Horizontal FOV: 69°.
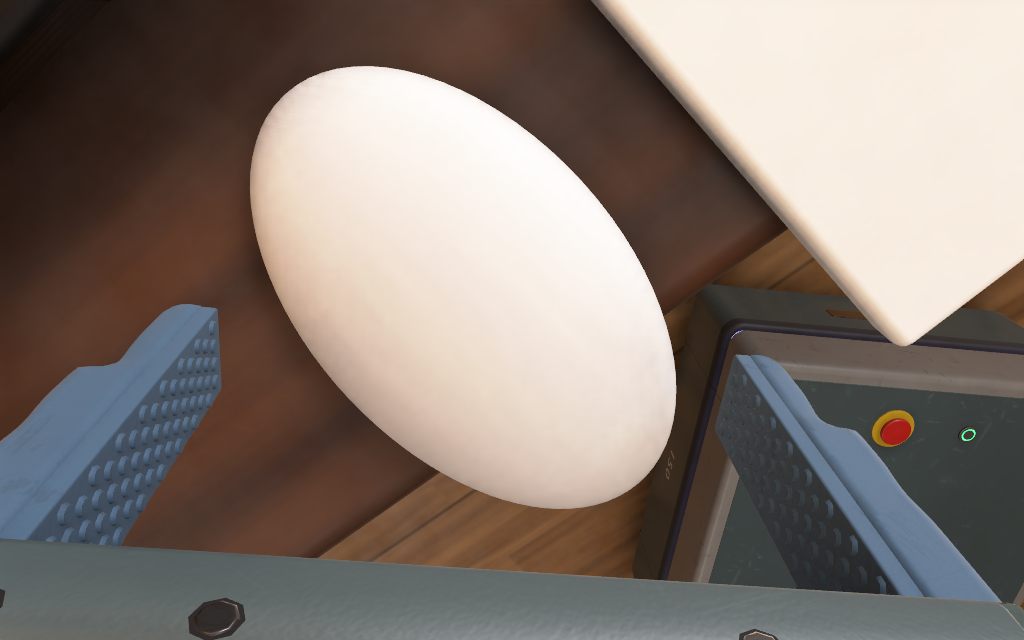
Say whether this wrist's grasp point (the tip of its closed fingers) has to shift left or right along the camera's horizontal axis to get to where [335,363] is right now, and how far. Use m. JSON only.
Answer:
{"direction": "left", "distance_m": 0.039}

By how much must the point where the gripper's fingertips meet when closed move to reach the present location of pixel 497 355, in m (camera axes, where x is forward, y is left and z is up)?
(0.016, -0.004, 0.003)

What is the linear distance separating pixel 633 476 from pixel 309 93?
0.420ft

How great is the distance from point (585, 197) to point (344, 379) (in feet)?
0.261

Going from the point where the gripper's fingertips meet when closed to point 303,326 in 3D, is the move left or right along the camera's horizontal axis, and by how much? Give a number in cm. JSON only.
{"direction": "left", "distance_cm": 4.7}

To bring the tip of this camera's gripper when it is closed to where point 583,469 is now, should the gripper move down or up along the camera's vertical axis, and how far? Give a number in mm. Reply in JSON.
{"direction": "down", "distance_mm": 29}

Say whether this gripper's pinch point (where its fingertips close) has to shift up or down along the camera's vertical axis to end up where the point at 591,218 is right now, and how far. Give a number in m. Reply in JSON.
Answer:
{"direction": "up", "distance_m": 0.035}

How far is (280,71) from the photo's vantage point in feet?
0.603

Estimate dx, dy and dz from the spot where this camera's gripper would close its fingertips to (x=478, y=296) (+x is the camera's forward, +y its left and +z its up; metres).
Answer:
(0.010, 0.000, 0.017)

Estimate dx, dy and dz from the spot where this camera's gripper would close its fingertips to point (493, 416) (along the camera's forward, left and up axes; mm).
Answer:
(25, -3, -13)

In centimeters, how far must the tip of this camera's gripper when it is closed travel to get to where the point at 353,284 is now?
3.9

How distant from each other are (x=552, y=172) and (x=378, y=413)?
0.263 feet

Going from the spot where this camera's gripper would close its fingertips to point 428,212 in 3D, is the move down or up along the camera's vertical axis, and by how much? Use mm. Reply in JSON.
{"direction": "up", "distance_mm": 36}

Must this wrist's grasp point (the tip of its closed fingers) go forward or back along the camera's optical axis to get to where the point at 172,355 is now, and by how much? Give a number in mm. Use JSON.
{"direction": "back", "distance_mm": 29}

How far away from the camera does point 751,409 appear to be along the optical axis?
151 mm

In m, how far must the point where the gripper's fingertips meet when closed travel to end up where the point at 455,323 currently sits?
0.018

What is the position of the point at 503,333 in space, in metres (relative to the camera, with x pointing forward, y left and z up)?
(0.177, 0.002, -0.003)

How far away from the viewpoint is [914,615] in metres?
0.076

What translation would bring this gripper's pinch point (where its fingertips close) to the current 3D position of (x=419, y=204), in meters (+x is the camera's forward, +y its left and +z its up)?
(0.004, 0.014, 0.037)

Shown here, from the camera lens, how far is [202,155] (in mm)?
191
